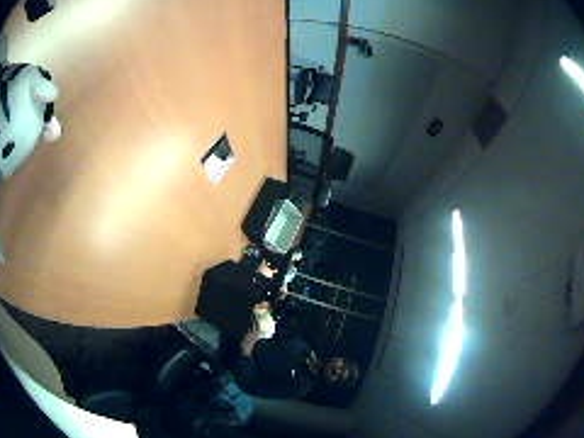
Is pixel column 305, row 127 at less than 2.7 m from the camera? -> yes
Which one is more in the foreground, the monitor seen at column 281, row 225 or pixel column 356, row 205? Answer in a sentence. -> Depth-wise, of the monitor seen at column 281, row 225 and pixel column 356, row 205, the nearer is the monitor seen at column 281, row 225.
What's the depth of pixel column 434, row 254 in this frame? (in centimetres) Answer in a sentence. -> Pixel column 434, row 254 appears at a camera distance of 207.7 cm.
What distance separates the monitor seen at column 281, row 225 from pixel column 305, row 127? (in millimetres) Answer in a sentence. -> A straight line from the monitor seen at column 281, row 225 to pixel column 305, row 127 would be 809 mm long.
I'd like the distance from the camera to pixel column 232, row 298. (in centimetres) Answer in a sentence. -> The distance from the camera to pixel column 232, row 298 is 76.2 cm.
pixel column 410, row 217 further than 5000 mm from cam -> no
